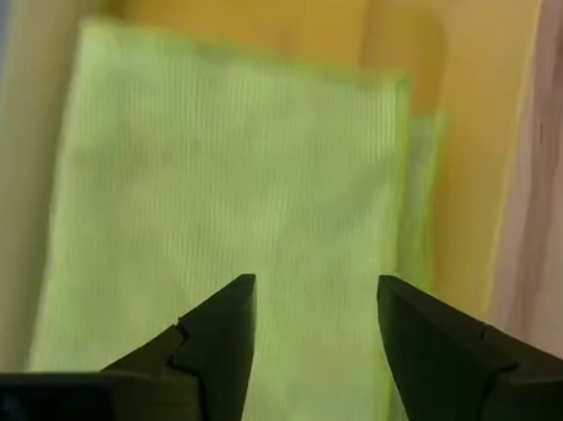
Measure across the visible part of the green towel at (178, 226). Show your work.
Physical size: about 13.3 cm
Edge pixels: (52, 210), (396, 255)
Apparent size = sqrt((396 - 52)^2 + (255 - 210)^2) = 347 px
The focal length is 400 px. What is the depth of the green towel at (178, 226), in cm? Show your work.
Depth = focal length * physical size / apparent size = 400 * 13.3 / 347 = 15.3 cm
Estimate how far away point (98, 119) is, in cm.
14.7
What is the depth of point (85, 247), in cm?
15.0
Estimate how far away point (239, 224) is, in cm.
15.2
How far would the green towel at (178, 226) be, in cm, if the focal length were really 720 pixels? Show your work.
Depth = focal length * physical size / apparent size = 720 * 13.3 / 347 = 27.6 cm
